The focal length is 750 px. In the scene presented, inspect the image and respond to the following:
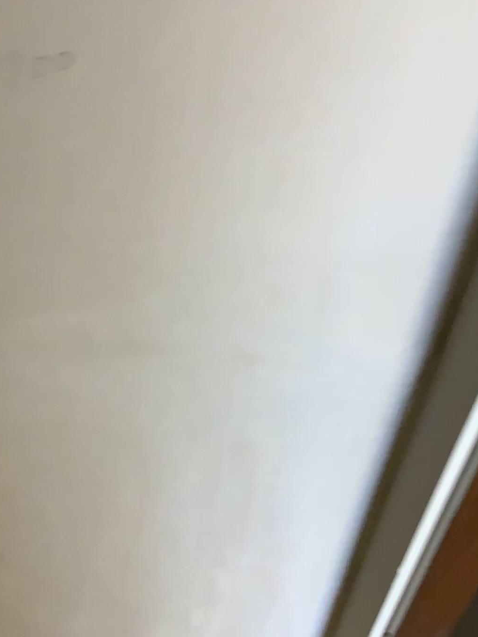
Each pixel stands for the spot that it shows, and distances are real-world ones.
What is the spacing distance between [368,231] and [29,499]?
14.8 inches

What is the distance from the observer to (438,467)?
2.09 feet

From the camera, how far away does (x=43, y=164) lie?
1.49 feet

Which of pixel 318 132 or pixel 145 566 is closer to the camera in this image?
pixel 318 132

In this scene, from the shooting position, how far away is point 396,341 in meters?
0.56

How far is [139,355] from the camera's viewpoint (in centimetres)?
56

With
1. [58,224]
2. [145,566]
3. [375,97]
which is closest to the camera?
[375,97]

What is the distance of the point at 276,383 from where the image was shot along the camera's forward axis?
1.92ft

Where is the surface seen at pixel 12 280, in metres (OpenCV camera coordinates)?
(-0.15, -0.03, 0.51)

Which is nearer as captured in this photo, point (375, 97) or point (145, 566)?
point (375, 97)

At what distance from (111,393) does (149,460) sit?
0.28ft

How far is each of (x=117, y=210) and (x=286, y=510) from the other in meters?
0.35

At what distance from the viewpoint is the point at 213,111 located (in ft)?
1.44

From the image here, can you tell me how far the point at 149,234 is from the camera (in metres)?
0.49

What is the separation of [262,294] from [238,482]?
0.68 ft

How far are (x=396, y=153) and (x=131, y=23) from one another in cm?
17

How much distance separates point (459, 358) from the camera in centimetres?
57

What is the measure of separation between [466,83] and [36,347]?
0.34 metres

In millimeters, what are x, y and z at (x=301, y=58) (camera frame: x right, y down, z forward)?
(34, -144, 424)

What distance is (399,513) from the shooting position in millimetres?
674

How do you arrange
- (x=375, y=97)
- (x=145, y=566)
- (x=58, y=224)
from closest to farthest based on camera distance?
1. (x=375, y=97)
2. (x=58, y=224)
3. (x=145, y=566)

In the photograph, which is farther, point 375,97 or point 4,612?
point 4,612

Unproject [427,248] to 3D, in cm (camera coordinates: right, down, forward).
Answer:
(13, -5, 51)
